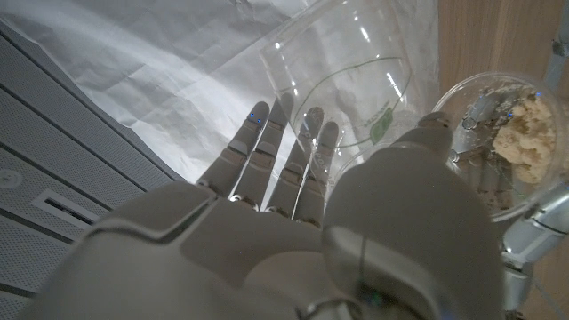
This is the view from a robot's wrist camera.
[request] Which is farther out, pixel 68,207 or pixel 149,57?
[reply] Pixel 68,207.
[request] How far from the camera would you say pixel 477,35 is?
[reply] Approximately 35.0 centimeters.
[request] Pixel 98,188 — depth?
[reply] Approximately 108.3 centimeters.
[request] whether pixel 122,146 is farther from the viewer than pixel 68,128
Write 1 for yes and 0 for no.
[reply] 1
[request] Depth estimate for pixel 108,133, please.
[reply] Approximately 115.1 centimeters.
